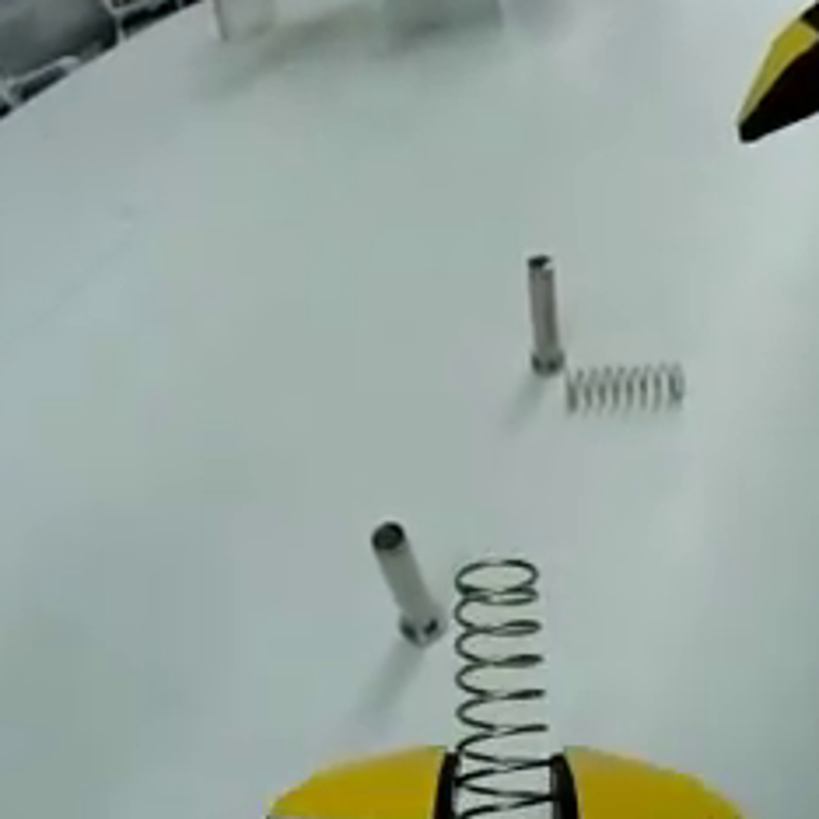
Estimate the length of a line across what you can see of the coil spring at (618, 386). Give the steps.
Actual span ≈ 5.4 cm
Opposite edges: (567, 389), (683, 384)
Span in pixels = sqrt((683 - 567)^2 + (389 - 384)^2) = 116 px
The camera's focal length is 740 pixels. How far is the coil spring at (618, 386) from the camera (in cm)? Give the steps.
Depth = focal length * actual span / span in pixels = 740 * 5.4 / 116 = 34.4 cm
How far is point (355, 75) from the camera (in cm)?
67.6
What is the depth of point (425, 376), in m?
0.356
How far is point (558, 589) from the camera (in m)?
0.270
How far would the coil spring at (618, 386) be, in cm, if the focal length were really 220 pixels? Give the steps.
Depth = focal length * actual span / span in pixels = 220 * 5.4 / 116 = 10.2 cm
